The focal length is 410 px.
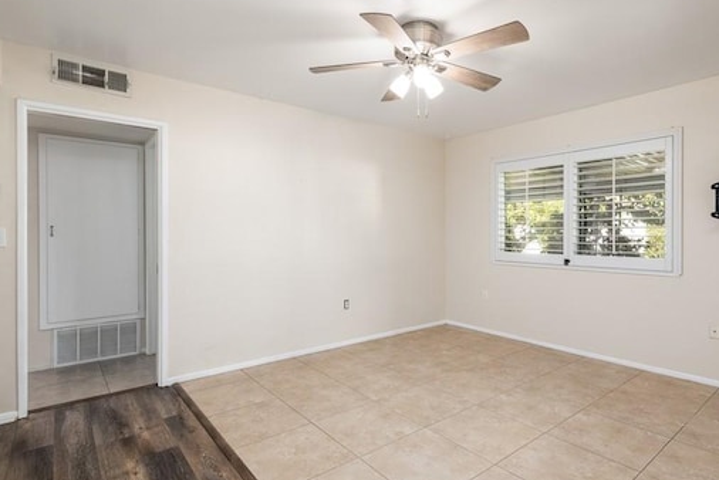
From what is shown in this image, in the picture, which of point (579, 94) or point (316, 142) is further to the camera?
point (316, 142)

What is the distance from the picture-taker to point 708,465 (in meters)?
2.09

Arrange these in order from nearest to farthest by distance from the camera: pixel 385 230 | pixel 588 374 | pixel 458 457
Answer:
pixel 458 457, pixel 588 374, pixel 385 230

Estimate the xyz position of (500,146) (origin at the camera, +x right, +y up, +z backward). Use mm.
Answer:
(1681, 1102, -4717)

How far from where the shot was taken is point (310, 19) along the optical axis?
2437 mm

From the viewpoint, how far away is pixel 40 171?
390cm

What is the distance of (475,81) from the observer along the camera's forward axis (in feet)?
8.74

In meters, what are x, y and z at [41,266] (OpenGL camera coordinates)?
(-2.87, -0.24, -3.93)

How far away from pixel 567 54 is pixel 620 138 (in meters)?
1.35

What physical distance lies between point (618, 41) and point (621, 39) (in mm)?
37

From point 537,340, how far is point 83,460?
13.1ft

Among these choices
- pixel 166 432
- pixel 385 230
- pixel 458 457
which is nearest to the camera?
pixel 458 457

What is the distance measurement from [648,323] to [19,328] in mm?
4905

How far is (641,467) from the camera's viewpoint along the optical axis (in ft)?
6.89

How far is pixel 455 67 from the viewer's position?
253 cm

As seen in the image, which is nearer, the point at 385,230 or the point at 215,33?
the point at 215,33

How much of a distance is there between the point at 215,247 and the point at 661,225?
3.93 m

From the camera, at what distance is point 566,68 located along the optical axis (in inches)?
118

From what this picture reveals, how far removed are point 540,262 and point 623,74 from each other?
2.00 m

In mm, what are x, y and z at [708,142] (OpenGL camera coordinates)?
(2842, 793, -3132)

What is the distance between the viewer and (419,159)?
5.18 metres

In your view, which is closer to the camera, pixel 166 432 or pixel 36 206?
pixel 166 432

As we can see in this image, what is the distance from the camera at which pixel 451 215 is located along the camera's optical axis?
17.7ft
